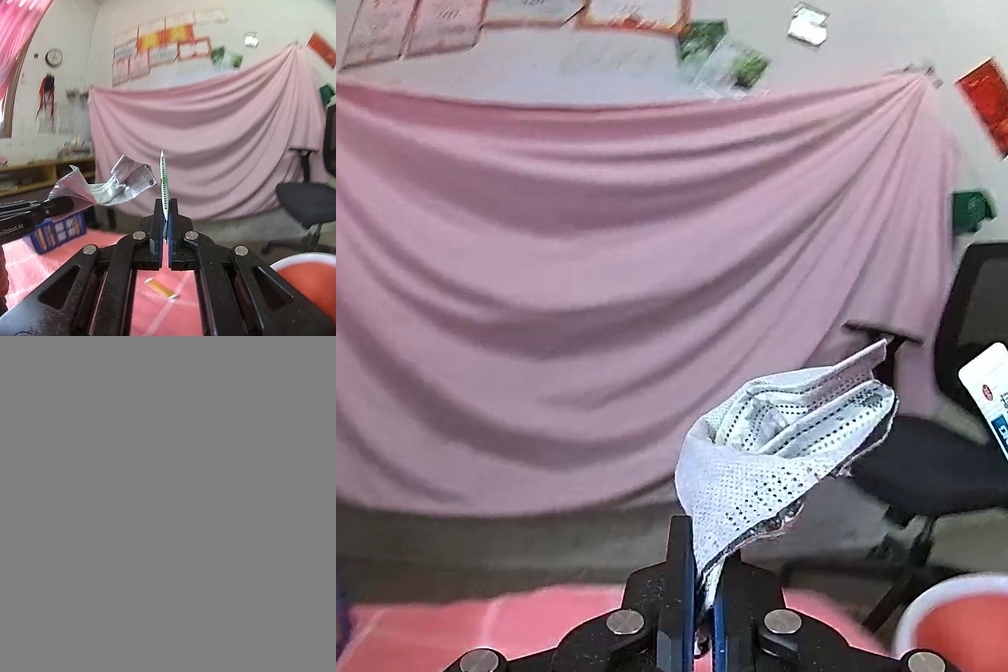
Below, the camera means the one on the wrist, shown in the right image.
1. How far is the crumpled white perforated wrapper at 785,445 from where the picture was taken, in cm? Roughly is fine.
about 11 centimetres
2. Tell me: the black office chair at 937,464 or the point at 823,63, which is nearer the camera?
the black office chair at 937,464
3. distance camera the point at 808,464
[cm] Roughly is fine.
about 10 centimetres
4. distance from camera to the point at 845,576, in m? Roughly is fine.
about 1.00 metres
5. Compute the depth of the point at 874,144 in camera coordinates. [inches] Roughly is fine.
about 44 inches
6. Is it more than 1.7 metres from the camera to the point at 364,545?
no
